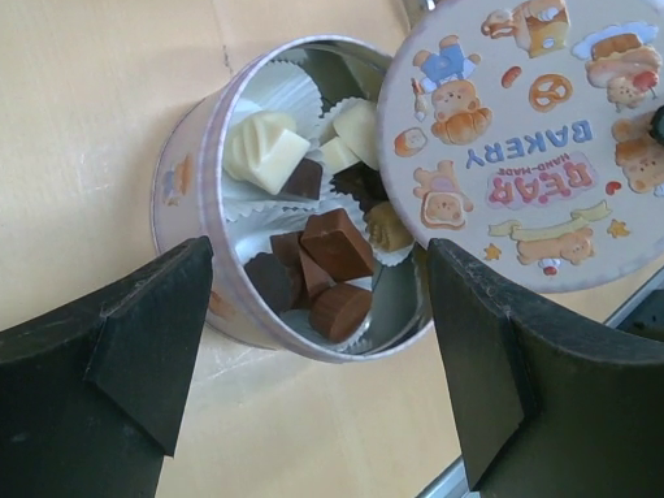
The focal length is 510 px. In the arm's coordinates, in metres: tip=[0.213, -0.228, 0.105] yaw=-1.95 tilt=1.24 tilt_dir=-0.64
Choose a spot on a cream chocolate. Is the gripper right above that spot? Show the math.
Cream chocolate: at (264, 152)
Going straight down, the gripper lands at: (192, 275)
Offset right in the picture ≈ 0.006 m
Offset up in the picture ≈ 0.044 m
Picture right, in the arm's axes = (cos(yaw), sin(yaw)) = (cos(-1.95), sin(-1.95)) = (-0.370, -0.929)
Picture up, in the arm's axes = (-sin(yaw), cos(yaw)) = (0.929, -0.370)
Move = offset right · picture right + offset up · picture up = 0.006 · (-0.370, -0.929) + 0.044 · (0.929, -0.370) = (0.039, -0.022) m
New position = tip + move = (0.213, -0.228) + (0.039, -0.022) = (0.252, -0.250) m
Distance to move = √(0.039² + (-0.022)²) = 0.045 m
Lined up (within 0.02 m)? 0.045 ≥ 0.02, so no
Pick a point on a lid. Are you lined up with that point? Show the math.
Lid: at (524, 91)
Going straight down, the gripper lands at: (192, 275)
Offset right in the picture ≈ 0.081 m
Offset up in the picture ≈ 0.066 m
Picture right, in the arm's axes = (cos(yaw), sin(yaw)) = (cos(-1.95), sin(-1.95)) = (-0.370, -0.929)
Picture up, in the arm's axes = (-sin(yaw), cos(yaw)) = (0.929, -0.370)
Move = offset right · picture right + offset up · picture up = 0.081 · (-0.370, -0.929) + 0.066 · (0.929, -0.370) = (0.031, -0.100) m
New position = tip + move = (0.213, -0.228) + (0.031, -0.100) = (0.244, -0.328) m
Distance to move = √(0.031² + (-0.100)²) = 0.105 m
Lined up (within 0.02 m)? 0.105 ≥ 0.02, so no
